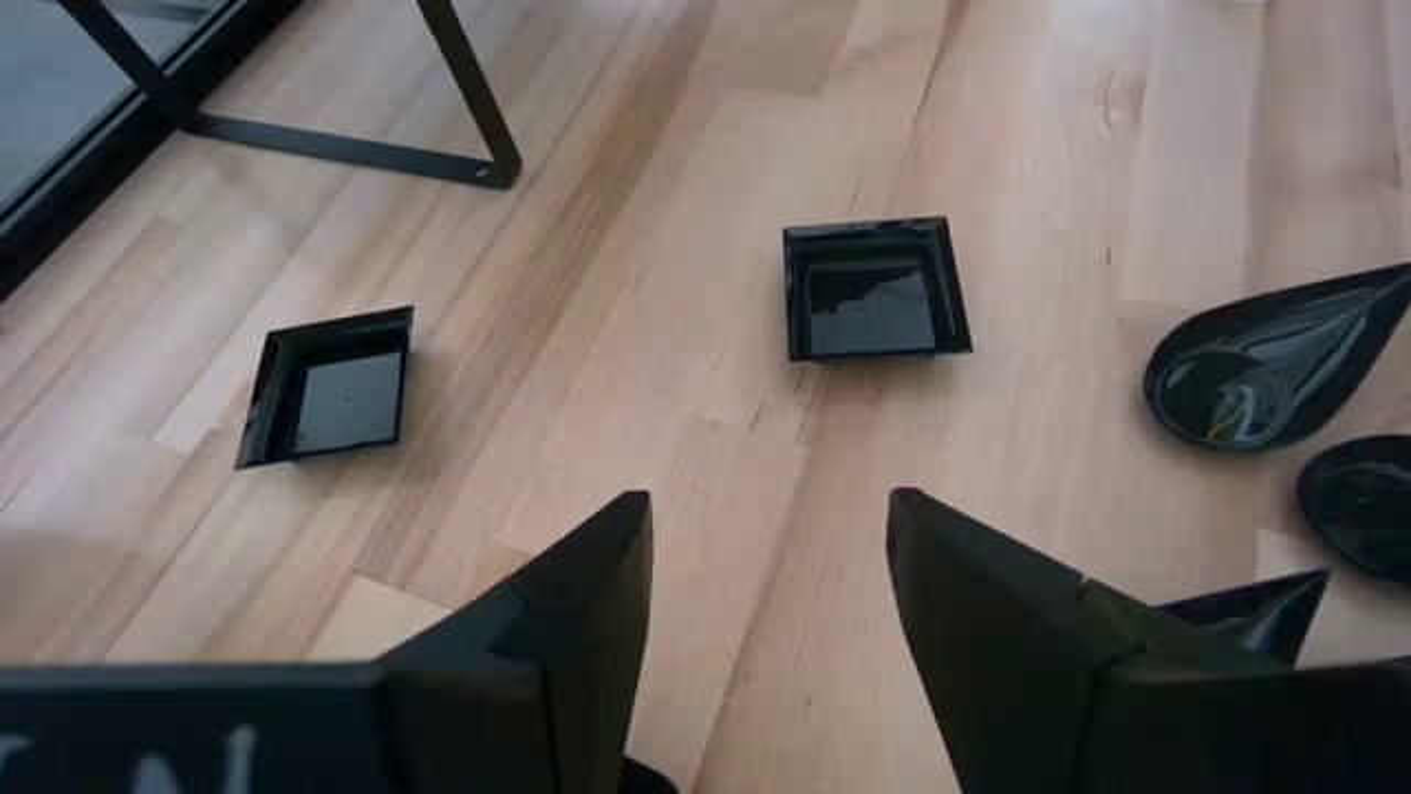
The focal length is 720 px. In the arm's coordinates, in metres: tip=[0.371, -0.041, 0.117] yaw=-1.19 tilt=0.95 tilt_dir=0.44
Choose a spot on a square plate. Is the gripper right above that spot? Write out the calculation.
Square plate: pixel (325, 400)
Spot straight below the gripper: (784, 700)
Offset right in the image ~ -0.174 m
Offset up in the image ~ 0.113 m
Image right, in the arm's axes = (cos(yaw), sin(yaw)) = (cos(-1.19), sin(-1.19)) = (0.372, -0.928)
Image up, in the arm's axes = (-sin(yaw), cos(yaw)) = (0.928, 0.372)
Move = offset right * image right + offset up * image up = -0.174 * (0.372, -0.928) + 0.113 * (0.928, 0.372) = (0.040, 0.204) m
Target = tip + move = (0.371, -0.041) + (0.040, 0.204) = (0.411, 0.163) m
Distance to move = sqrt(0.040**2 + 0.204**2) = 0.208 m
Lined up (within 0.02 m)? 0.208 >= 0.02, so no
